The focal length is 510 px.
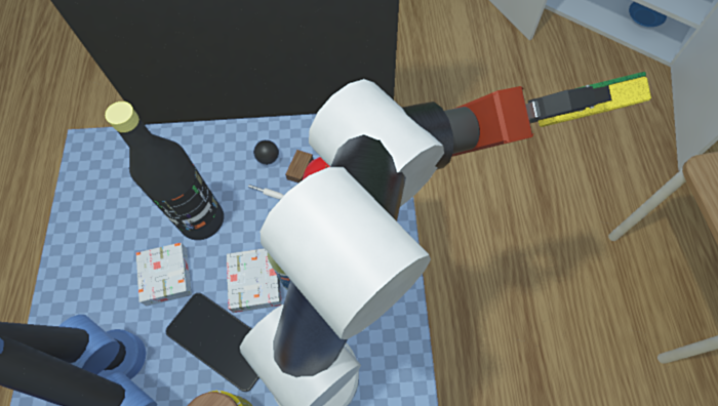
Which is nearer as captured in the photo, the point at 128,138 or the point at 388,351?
the point at 128,138

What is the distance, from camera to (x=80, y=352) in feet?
2.070

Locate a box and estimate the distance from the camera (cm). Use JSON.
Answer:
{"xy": [251, 281], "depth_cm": 78.0}

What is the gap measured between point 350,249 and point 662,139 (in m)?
1.763

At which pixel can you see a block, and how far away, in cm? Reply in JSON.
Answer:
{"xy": [298, 166], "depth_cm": 87.3}

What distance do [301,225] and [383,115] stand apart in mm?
157

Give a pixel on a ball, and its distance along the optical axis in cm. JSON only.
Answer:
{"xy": [266, 152], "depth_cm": 86.3}

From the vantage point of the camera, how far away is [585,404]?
1.404 m

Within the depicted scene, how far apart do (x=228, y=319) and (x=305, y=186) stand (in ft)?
1.498

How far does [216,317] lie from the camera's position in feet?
2.555

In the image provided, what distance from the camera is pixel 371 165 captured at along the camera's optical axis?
1.456 feet

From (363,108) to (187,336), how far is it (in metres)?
0.478

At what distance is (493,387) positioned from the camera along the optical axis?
1431mm

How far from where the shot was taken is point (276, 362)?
543 mm

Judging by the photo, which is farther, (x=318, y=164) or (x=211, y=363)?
(x=318, y=164)

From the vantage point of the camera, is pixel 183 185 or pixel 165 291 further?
pixel 165 291

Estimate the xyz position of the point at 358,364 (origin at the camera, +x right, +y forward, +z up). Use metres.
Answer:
(-0.001, 0.569, -0.179)

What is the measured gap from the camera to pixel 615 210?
164.8 cm

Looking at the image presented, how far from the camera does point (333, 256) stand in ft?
1.212

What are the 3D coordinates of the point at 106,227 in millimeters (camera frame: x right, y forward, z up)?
(-416, 856, -40)
